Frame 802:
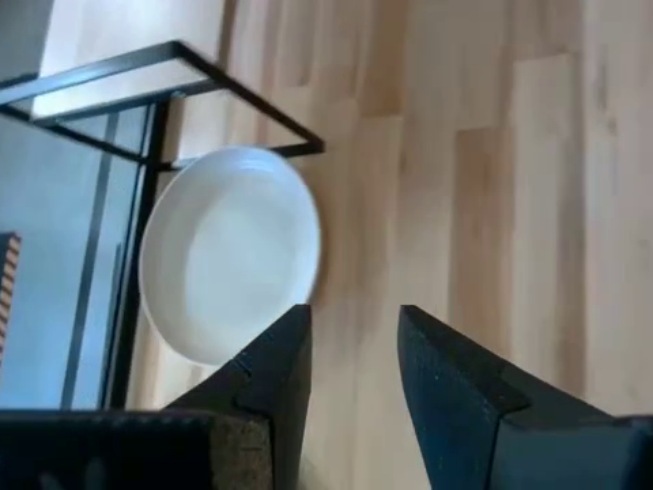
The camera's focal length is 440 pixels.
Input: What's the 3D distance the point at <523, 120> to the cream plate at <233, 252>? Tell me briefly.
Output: Estimated: 27.1 cm.
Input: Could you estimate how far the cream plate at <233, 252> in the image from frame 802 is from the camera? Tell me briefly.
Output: 42.0 cm, roughly.
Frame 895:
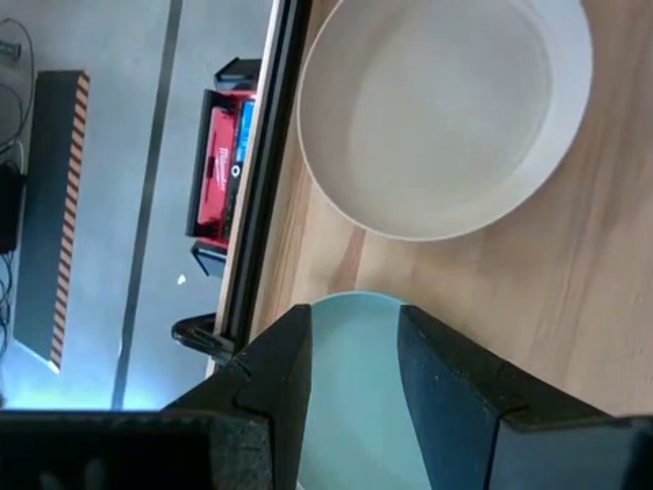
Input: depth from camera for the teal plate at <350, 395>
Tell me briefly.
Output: Roughly 35.6 cm from the viewpoint.
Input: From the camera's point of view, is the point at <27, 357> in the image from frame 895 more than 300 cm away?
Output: nope
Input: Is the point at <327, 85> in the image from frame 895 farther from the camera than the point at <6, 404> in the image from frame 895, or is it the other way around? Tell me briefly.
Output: I'd go with the point at <6, 404> in the image from frame 895.
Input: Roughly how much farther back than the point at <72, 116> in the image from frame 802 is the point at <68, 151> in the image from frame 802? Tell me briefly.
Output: 173.1 cm.
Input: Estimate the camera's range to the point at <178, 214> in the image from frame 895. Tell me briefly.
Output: The camera is 171.0 cm from the point at <178, 214> in the image from frame 895.
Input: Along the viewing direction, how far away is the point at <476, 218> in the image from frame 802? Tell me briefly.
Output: Close to 32.6 cm.
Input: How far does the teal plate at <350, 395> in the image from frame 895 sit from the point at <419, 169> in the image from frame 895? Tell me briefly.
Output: Best guess: 18.7 cm.
